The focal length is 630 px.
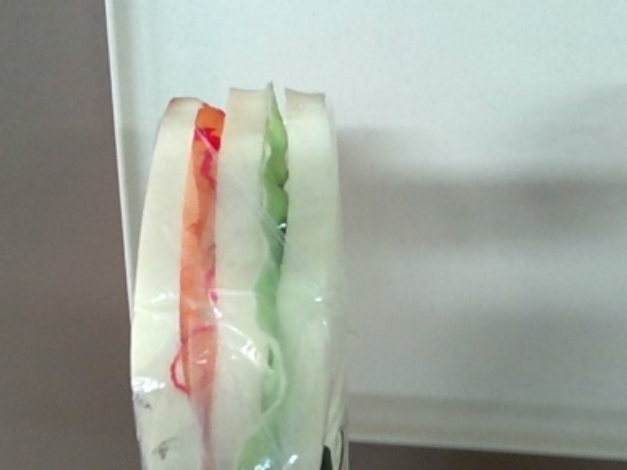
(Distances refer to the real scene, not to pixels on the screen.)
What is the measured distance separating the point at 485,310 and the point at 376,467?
0.10 meters

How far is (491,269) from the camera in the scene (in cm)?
27.1

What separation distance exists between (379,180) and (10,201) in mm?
169

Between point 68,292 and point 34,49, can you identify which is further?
point 68,292

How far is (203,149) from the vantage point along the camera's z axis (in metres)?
0.16

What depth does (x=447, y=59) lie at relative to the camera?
249mm

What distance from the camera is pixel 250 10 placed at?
9.86 inches

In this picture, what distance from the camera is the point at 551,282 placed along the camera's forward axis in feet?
0.89

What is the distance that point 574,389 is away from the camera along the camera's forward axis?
282 mm

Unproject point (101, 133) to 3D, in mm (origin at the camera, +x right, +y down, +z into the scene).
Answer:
(-93, -44, 272)

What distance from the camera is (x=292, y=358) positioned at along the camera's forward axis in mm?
138

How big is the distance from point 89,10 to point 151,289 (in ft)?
0.55

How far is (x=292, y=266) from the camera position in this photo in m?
0.15

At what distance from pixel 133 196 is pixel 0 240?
0.242ft

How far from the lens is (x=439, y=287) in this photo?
0.28 m

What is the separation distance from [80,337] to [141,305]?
18.1 cm

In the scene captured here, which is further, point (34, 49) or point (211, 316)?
point (34, 49)

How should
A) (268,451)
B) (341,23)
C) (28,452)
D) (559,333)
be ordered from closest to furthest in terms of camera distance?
1. (268,451)
2. (341,23)
3. (559,333)
4. (28,452)

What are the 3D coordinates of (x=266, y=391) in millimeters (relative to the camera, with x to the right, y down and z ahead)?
(-10, 33, 133)

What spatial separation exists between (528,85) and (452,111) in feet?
0.10

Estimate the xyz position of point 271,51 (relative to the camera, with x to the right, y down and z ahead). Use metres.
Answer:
(-0.017, -0.074, 0.254)

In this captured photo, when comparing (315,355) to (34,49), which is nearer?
(315,355)

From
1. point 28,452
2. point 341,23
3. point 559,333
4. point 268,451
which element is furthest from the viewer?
point 28,452
